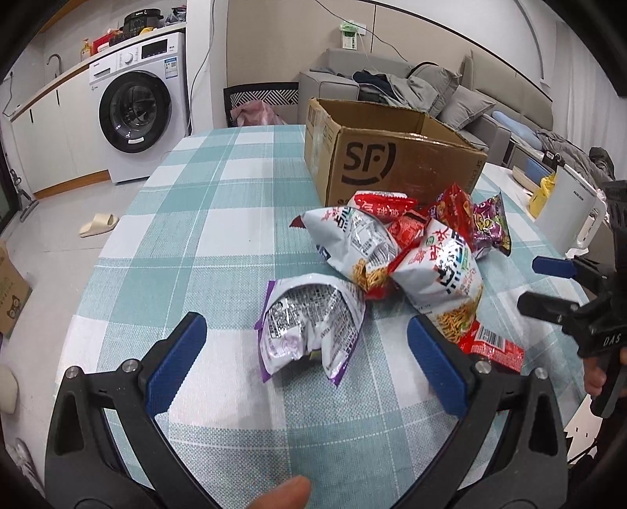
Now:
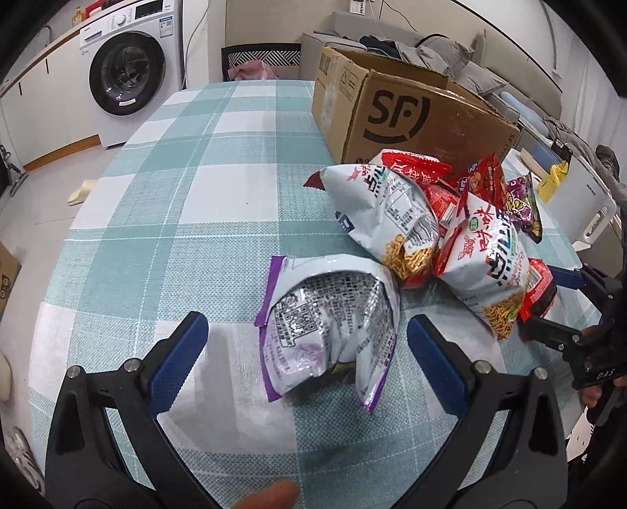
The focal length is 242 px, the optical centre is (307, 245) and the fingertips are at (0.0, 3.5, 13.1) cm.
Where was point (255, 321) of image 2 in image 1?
[255, 326]
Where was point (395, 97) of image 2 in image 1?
[364, 147]
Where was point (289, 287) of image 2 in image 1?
[277, 297]
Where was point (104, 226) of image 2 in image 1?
[131, 257]
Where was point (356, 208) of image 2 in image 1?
[330, 241]
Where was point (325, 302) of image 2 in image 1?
[302, 308]
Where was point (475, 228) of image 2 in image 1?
[430, 244]
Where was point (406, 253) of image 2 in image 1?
[366, 272]
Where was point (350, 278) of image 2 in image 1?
[319, 289]
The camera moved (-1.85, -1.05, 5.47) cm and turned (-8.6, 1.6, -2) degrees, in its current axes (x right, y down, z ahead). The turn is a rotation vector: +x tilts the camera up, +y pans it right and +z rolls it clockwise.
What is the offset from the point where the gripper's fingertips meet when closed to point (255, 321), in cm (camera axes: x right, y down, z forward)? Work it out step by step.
In image 1: (255, 326)
Lens distortion: small
Corrected for the turn = (255, 326) rotated by (8.6, -1.6, 2) degrees = (248, 286)
Parallax in y = 286 - 321 = -35 px
Pixels from centre = 286 - 245 = 41 px
Depth = (focal length * move down - pixels from centre * move ahead) / parallax = (242 * (-1.05) - 41 * 5.47) / (-35) = (-254.1 - 224.27) / (-35) = -478.37 / (-35) = 13.7 cm
Right of the camera ≈ -3.1 cm
Down from the camera ≈ 4.5 cm
Offset = (right, down, depth) - fingertips = (-3.1, 4.5, 13.7) - (0.0, 3.5, 13.1) = (-3.1, 1.0, 0.6) cm
Would closing now pinch that exact spot? maybe
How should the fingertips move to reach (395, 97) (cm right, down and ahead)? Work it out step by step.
In image 1: (364, 147)
Lens distortion: too large to triangulate
Depth ≈ 18.3 cm
Right of the camera ≈ 8.2 cm
Down from the camera ≈ -13.8 cm
Offset = (right, down, depth) - fingertips = (8.2, -13.8, 18.3) - (0.0, 3.5, 13.1) = (8.2, -17.3, 5.2) cm
Would closing now pinch that exact spot? no
